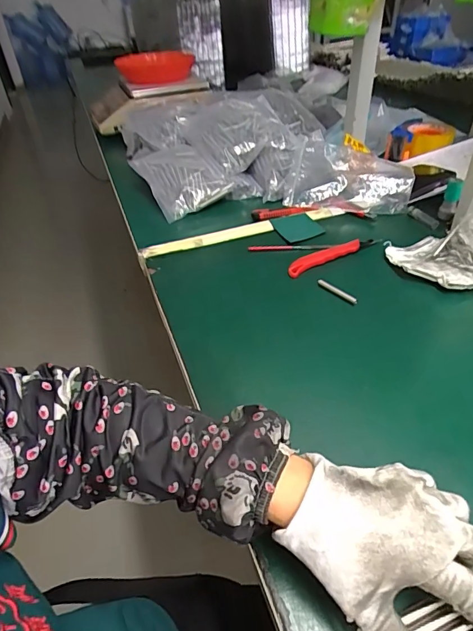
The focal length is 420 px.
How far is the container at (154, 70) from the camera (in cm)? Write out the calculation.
Edge pixels: (114, 64), (194, 60)
Physical span across the view ≈ 23.4 cm
Apparent span = √((194 − 114)² + (64 − 60)²) = 80 px
Depth = focal length × physical span ÷ apparent span = 420 × 23.4 ÷ 80 = 122.8 cm
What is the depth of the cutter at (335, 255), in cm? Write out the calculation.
Edge pixels: (288, 275), (372, 239)
Physical span across the view ≈ 12.7 cm
Apparent span = √((372 − 288)² + (275 − 239)²) = 91 px
Depth = focal length × physical span ÷ apparent span = 420 × 12.7 ÷ 91 = 58.6 cm
